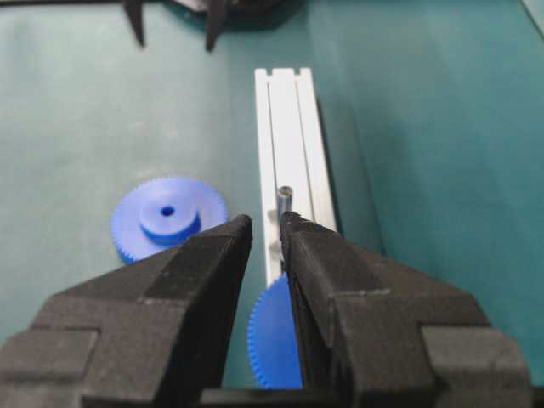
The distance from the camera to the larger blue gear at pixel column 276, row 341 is 36.0cm.
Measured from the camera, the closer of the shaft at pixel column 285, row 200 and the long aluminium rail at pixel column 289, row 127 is the shaft.
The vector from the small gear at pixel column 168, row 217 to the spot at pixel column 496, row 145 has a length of 32.8cm.
